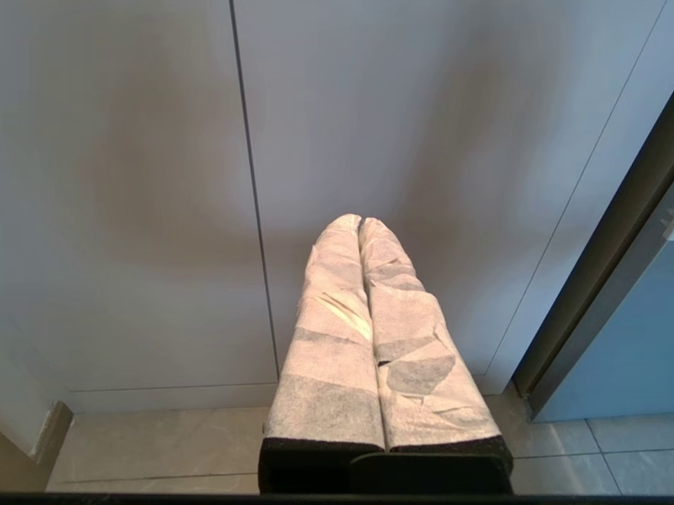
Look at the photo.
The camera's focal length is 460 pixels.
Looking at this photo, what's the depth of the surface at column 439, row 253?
It's roughly 76.6 cm from the lens.
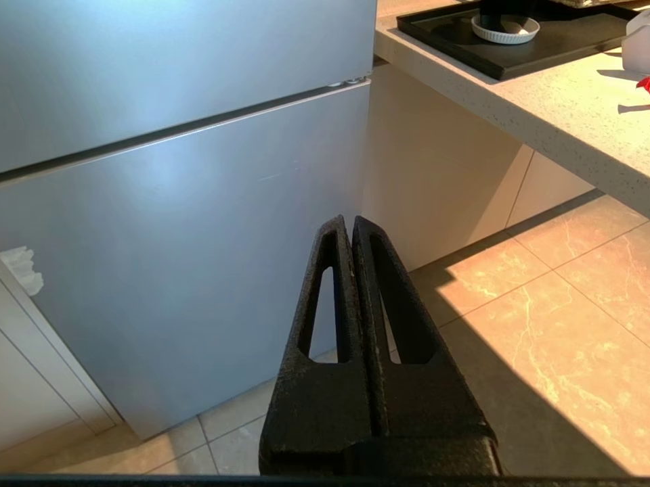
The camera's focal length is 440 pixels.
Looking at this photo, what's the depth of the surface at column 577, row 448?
It's roughly 109.7 cm from the lens.
